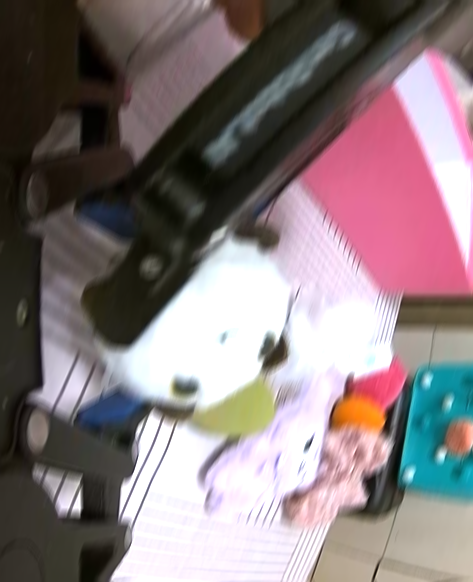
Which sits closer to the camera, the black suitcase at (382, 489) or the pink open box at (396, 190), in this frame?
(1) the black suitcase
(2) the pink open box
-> (2)
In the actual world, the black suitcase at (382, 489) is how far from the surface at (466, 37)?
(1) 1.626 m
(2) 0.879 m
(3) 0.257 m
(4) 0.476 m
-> (2)
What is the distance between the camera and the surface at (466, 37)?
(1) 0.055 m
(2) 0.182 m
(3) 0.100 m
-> (3)
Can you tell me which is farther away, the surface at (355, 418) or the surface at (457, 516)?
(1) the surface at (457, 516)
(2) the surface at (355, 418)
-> (1)
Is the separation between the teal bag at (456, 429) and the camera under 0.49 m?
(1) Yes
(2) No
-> (2)
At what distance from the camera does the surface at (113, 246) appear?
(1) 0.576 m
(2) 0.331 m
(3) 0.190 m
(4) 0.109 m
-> (3)
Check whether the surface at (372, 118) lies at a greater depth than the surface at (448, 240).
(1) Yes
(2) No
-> (2)
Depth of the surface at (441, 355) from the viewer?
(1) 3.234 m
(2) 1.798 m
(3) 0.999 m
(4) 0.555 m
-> (3)
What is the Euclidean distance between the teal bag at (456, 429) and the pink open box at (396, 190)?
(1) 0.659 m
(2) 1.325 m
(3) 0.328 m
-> (1)
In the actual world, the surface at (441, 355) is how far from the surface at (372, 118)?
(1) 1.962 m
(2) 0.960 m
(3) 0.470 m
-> (2)
